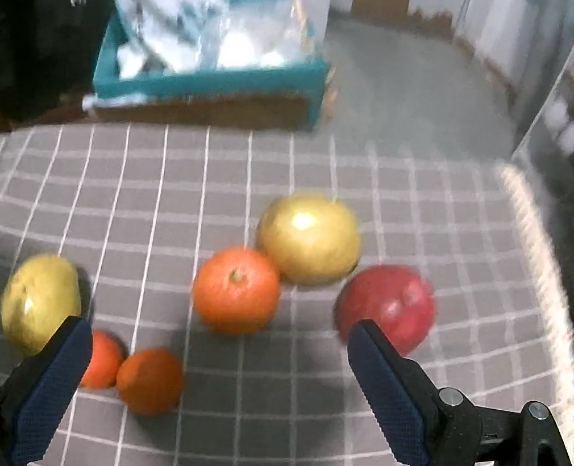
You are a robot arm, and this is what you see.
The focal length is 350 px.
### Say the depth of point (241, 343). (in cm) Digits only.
25.1

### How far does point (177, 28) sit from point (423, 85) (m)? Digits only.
0.997

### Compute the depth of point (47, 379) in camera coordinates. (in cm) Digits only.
6.6

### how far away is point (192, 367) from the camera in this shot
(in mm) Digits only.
235

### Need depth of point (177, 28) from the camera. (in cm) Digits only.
45.5

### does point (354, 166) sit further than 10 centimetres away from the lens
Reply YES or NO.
YES

